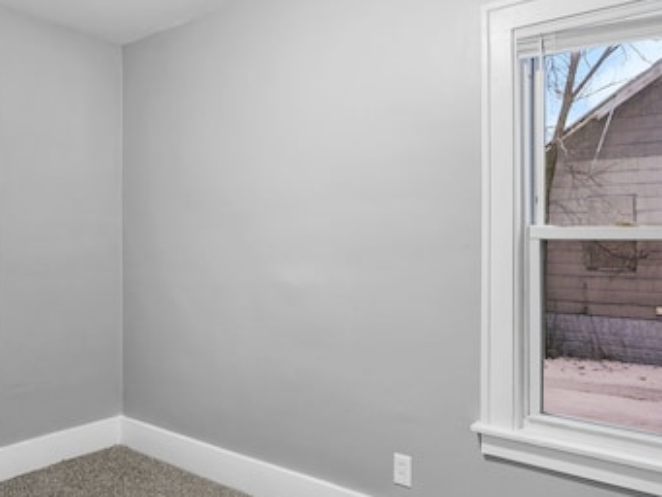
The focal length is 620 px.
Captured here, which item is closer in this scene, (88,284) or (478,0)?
(478,0)

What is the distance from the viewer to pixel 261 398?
10.2ft

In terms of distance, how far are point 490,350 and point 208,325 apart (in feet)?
5.14

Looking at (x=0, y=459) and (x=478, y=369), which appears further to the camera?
(x=0, y=459)

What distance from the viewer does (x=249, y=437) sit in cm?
316

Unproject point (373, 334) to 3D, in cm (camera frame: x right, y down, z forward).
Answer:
(18, 36, 267)

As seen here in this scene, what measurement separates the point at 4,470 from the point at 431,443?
88.4 inches

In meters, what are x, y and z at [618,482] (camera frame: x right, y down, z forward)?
(0.92, 0.74, 2.11)

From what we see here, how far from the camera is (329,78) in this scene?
275 centimetres

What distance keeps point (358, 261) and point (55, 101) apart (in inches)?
79.2

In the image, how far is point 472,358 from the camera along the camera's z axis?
2418 millimetres

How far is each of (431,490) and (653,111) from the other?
1638 millimetres

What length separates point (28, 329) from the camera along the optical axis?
3.33 m

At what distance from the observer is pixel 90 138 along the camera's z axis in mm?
3562

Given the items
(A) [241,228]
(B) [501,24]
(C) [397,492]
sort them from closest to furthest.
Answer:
(B) [501,24], (C) [397,492], (A) [241,228]

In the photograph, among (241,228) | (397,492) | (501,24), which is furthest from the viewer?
(241,228)

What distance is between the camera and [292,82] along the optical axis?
289 cm

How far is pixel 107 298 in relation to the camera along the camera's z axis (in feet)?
12.2

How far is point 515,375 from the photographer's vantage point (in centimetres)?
232

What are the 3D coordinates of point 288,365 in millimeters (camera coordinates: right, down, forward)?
(-209, 549, 2982)

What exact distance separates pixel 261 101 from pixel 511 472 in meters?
1.95

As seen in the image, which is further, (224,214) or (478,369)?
(224,214)

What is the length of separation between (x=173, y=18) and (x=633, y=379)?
278 cm
